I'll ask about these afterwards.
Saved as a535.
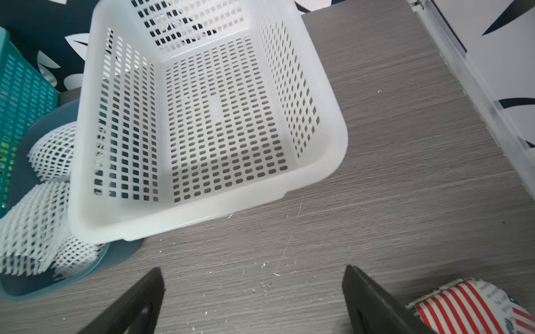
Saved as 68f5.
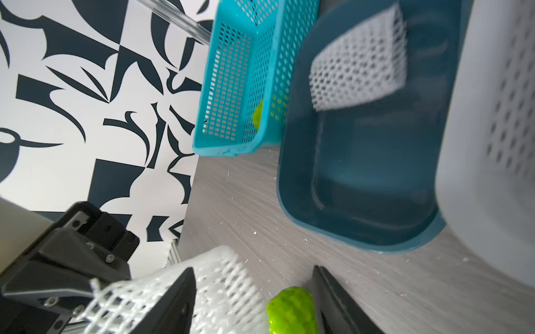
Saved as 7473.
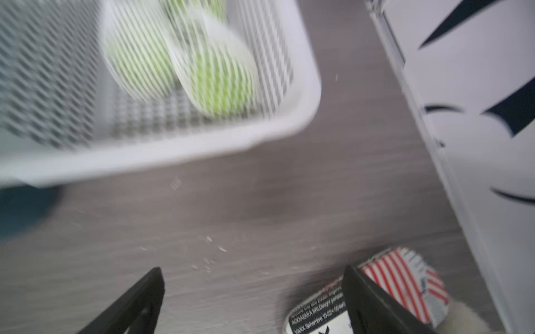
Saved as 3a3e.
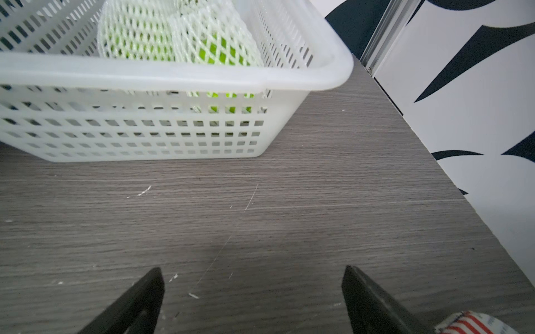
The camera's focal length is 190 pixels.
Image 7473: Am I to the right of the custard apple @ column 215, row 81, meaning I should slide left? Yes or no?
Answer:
Yes.
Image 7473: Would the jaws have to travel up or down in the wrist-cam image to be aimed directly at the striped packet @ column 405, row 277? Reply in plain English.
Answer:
Down in the wrist-cam view.
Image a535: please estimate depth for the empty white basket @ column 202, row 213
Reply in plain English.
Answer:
I'd say 15.2 centimeters.
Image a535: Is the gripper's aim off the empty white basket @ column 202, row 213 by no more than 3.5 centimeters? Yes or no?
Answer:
No.
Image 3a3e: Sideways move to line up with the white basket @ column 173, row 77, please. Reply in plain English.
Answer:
About 3.9 centimeters to the left, I think.
